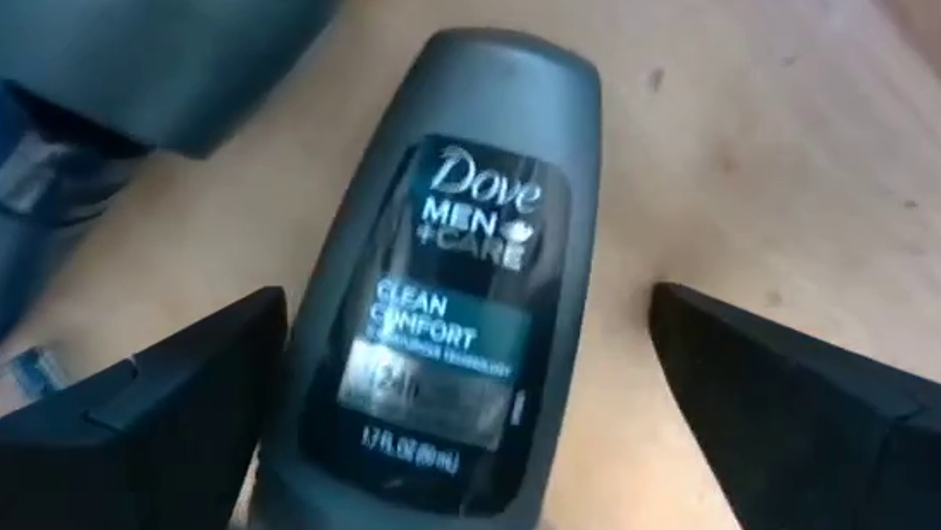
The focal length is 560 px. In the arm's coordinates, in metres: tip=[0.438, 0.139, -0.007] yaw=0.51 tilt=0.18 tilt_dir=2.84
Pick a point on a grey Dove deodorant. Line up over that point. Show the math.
Grey Dove deodorant: at (439, 286)
Where the gripper would land: (484, 319)
Gap right in the image: about -0.006 m
Gap up in the image: about 0.014 m
Image right, in the arm's axes = (cos(yaw), sin(yaw)) = (cos(0.51), sin(0.51)) = (0.873, 0.488)
Image up, in the arm's axes = (-sin(yaw), cos(yaw)) = (-0.488, 0.873)
Move = gap right * image right + gap up * image up = -0.006 * (0.873, 0.488) + 0.014 * (-0.488, 0.873) = (-0.012, 0.009) m
New position = tip + move = (0.438, 0.139) + (-0.012, 0.009) = (0.426, 0.148) m
Length of the move = sqrt((-0.012)^2 + 0.009^2) = 0.015 m
Lined up before moving (within 0.02 m)? 0.015 < 0.02, so yes
